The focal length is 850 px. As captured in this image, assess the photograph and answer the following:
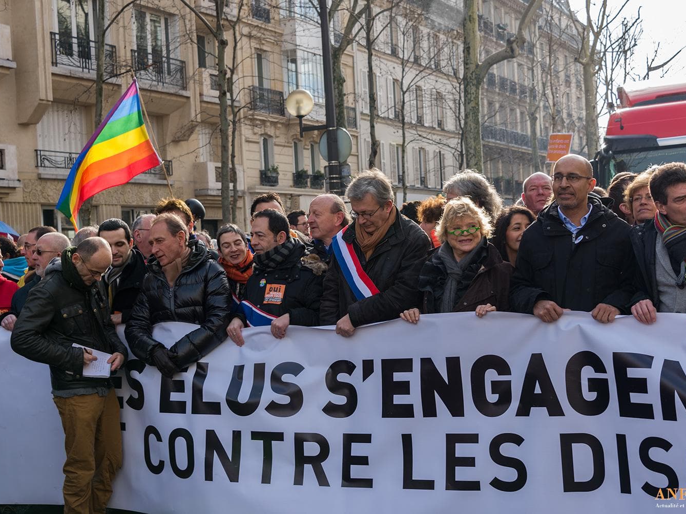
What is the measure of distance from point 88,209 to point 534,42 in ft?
87.4

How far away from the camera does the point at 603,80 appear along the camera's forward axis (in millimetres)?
36351

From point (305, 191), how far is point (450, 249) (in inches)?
1111

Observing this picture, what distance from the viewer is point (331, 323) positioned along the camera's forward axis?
16.9 feet

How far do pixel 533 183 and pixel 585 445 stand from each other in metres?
2.71

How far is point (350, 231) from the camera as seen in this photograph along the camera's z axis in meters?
5.10

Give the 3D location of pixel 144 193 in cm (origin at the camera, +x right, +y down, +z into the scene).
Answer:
(-593, -191, 2534)

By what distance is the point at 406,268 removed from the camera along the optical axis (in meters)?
4.95

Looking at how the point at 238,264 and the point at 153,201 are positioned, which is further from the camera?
the point at 153,201

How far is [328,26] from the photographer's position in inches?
523

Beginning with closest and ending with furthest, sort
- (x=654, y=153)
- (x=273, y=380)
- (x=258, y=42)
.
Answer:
(x=273, y=380) → (x=654, y=153) → (x=258, y=42)

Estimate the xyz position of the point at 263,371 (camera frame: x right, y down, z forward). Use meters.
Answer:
(-0.50, 0.72, 5.27)

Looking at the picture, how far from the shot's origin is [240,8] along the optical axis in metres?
19.4

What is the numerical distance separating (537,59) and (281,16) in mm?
23173

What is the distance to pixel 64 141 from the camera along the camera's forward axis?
23.6 m

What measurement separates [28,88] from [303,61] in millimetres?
13516

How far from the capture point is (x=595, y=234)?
15.1 ft

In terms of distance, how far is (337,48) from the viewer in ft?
67.2

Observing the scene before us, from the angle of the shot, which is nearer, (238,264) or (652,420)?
(652,420)

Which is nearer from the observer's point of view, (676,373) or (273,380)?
(676,373)

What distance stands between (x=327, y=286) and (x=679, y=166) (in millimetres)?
2092

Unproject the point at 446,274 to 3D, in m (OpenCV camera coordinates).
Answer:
(0.59, 0.10, 4.84)

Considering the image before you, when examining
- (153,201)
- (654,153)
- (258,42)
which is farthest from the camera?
(258,42)
